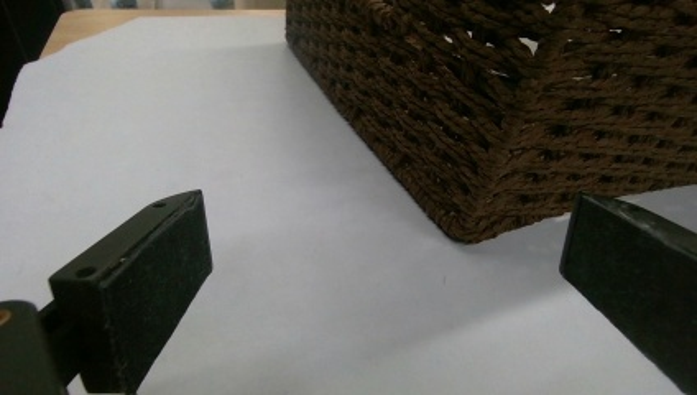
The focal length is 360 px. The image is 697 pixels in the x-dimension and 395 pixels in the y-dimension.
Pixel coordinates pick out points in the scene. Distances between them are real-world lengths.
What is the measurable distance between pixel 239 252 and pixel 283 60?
22.2 centimetres

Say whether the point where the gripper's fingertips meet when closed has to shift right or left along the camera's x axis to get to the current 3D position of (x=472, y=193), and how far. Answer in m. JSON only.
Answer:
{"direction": "right", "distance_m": 0.046}

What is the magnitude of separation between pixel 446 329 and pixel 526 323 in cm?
3.6

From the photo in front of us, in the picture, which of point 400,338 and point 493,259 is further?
point 493,259

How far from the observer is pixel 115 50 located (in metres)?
0.313

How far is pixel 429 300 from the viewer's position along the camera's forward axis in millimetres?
154

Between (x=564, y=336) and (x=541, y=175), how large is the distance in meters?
0.071

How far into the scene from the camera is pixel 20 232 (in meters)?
0.162

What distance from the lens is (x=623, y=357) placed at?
142mm

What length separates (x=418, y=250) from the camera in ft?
0.571

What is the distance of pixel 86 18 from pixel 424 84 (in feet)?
1.254

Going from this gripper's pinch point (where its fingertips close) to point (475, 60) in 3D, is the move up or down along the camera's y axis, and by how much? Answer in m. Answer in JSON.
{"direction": "up", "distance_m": 0.058}

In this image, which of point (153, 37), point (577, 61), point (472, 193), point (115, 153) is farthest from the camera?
point (153, 37)

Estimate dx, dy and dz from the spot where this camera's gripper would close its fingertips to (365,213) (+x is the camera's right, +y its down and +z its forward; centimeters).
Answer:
(-0.1, 0.6, 7.9)

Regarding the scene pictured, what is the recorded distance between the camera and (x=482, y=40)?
14.4 centimetres

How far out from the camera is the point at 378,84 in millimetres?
209

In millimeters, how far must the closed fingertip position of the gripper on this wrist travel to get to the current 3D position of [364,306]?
57

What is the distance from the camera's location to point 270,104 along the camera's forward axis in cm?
26.5

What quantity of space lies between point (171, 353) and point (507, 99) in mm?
158

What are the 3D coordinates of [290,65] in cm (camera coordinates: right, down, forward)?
(-5.3, -11.9, 32.0)

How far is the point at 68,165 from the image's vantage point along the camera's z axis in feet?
0.650

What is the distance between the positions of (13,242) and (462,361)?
0.651 feet

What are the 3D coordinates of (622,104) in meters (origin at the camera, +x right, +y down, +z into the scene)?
(0.120, -0.041, 0.155)

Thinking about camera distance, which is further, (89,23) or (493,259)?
(89,23)

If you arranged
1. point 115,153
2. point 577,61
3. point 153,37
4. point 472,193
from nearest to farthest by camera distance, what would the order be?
point 577,61 → point 472,193 → point 115,153 → point 153,37

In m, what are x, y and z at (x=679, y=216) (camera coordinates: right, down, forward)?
(0.197, 0.011, 0.211)
